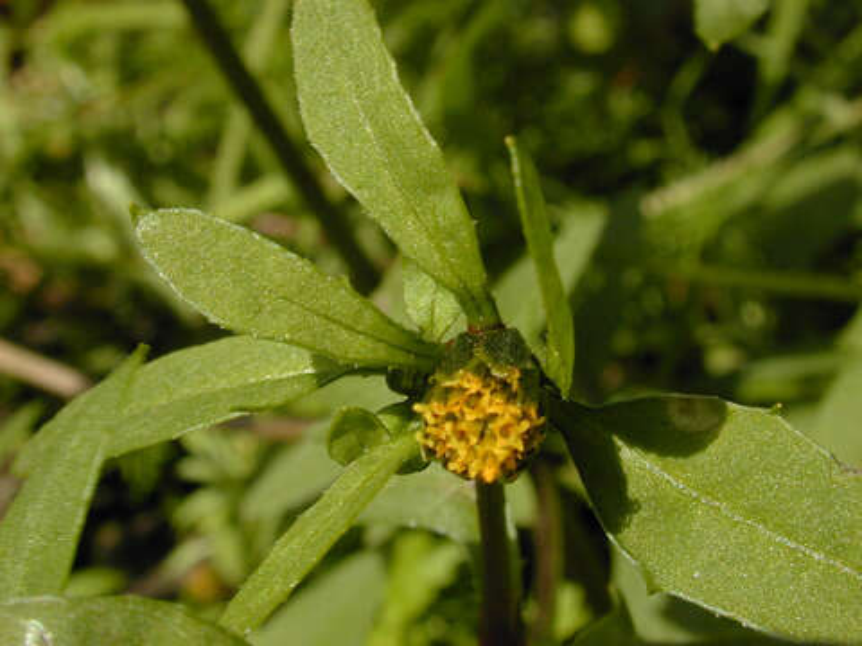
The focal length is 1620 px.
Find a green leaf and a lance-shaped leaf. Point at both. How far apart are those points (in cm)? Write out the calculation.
Green leaf: at (205, 392), depth ~ 14.1 cm
Lance-shaped leaf: at (272, 291), depth ~ 13.0 cm
Gap across the image ~ 1.1 cm
Depth gap = 14.1 - 13.0 = 1.1 cm
Total distance = sqrt(gap across the image**2 + depth gap**2) = sqrt(1.1**2 + 1.1**2) = 1.6 cm
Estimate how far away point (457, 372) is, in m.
0.136
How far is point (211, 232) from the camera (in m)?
0.130
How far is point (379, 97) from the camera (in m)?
0.135
